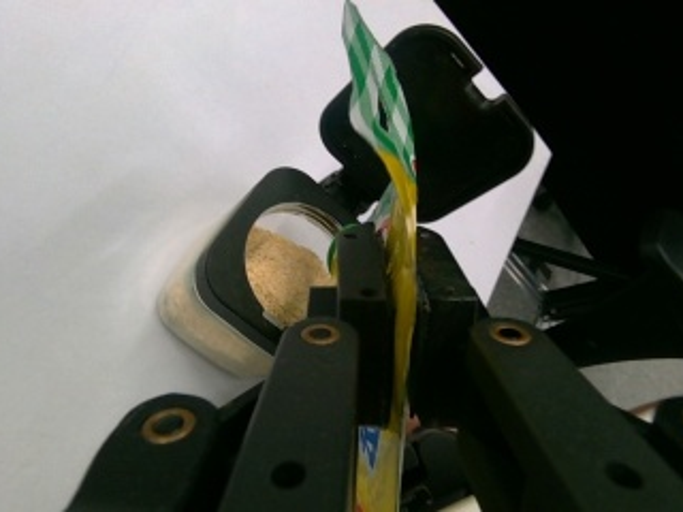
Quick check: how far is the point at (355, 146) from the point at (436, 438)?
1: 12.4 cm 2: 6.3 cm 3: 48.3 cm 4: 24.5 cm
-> 1: 12.4 cm
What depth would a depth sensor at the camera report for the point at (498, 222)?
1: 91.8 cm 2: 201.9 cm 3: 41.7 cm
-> 3: 41.7 cm
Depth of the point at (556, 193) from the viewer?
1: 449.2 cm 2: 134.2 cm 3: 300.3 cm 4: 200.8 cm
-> 2: 134.2 cm
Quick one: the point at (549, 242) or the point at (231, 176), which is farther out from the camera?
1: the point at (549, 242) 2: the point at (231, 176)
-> 1: the point at (549, 242)
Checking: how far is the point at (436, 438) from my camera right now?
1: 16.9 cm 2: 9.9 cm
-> 1: 16.9 cm
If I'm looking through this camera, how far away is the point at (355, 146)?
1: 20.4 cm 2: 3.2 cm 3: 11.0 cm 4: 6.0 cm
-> 1: 20.4 cm
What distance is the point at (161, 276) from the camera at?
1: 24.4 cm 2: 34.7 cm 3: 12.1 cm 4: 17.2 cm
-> 1: 24.4 cm
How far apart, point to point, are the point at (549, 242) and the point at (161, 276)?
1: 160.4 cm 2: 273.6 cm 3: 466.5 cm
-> 1: 160.4 cm
